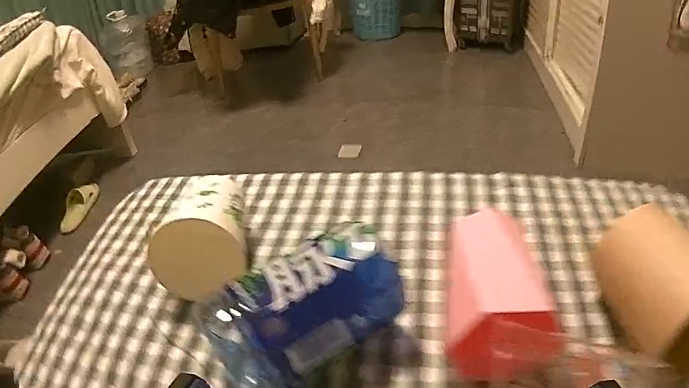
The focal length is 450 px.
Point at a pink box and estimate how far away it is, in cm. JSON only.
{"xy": [496, 294], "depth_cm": 22.6}
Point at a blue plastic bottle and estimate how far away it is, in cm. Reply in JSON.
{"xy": [313, 316], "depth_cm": 22.2}
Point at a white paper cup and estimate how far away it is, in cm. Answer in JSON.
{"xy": [201, 244], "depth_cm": 27.3}
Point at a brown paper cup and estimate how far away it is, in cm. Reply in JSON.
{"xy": [672, 294], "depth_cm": 20.7}
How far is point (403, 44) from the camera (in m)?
2.272
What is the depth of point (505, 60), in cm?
208.2
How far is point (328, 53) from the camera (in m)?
2.197
